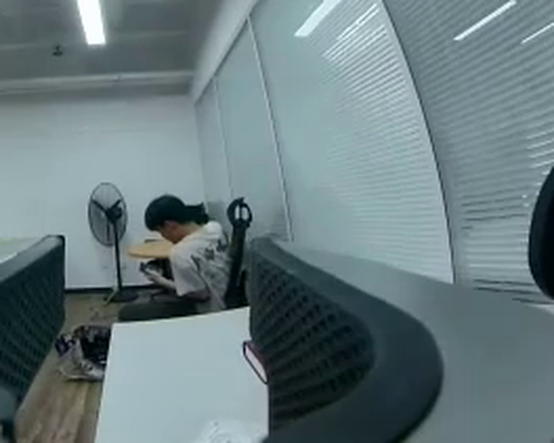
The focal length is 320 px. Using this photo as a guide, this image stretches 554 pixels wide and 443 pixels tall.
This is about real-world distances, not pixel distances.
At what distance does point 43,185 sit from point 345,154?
3.744m

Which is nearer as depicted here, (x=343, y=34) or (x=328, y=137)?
(x=343, y=34)

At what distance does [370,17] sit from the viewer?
42.79 inches

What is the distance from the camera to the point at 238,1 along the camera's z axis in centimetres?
200.5

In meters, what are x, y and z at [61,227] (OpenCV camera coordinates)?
(-2.619, 0.266, 3.550)

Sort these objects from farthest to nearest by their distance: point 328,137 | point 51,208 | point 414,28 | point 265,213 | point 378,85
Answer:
point 51,208, point 265,213, point 328,137, point 378,85, point 414,28

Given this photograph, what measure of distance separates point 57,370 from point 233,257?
5.070 feet

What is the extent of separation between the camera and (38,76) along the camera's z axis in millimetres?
3023

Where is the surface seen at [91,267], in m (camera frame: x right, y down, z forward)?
(-2.246, 0.735, 3.771)

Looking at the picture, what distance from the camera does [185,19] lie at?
11.193ft

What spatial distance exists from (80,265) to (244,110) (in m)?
2.958

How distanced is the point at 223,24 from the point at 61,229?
3.199m

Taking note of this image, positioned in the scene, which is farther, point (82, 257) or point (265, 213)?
point (82, 257)

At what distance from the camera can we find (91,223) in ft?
12.016

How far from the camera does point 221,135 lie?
309.3cm

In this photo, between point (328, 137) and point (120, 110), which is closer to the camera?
point (328, 137)

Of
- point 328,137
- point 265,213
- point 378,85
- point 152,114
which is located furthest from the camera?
point 152,114

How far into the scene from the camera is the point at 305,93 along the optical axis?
1623 millimetres

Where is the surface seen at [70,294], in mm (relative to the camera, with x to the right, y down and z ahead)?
(-2482, 1131, 3708)

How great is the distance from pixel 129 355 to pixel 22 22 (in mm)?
4391

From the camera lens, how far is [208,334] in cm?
102.3

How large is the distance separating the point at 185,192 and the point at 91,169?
1.290m

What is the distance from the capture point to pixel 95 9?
1933 millimetres
